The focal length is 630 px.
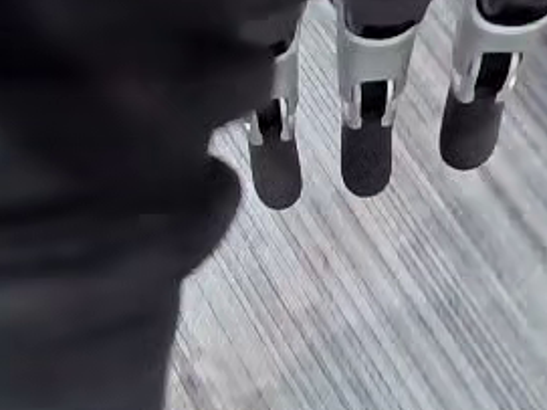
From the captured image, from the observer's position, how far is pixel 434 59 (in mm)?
638

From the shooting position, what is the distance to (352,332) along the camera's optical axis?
0.569 m

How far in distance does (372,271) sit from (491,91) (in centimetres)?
42.6

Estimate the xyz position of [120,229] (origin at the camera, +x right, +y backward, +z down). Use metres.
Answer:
(-0.014, -0.058, 0.002)

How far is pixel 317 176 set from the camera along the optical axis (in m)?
0.606

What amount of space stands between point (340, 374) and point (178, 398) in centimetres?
14.5

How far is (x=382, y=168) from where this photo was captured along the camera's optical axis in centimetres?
22.0

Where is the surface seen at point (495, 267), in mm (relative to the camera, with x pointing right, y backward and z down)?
(198, -581, 57)

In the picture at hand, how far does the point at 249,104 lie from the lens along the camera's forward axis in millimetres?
68

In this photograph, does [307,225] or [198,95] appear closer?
[198,95]

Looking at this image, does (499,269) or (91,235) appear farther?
(499,269)

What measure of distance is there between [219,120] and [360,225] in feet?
1.769

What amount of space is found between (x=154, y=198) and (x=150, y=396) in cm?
2.5

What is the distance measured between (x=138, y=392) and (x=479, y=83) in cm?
12.7

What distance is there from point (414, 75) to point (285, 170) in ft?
1.525

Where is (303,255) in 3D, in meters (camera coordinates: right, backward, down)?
(0.028, -0.588, 0.047)

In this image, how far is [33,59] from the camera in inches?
1.93

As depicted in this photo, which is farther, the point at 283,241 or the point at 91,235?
the point at 283,241

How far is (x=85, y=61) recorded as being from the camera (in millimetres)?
51

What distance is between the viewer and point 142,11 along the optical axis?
0.172 ft

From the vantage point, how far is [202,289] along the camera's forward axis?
57.1 centimetres
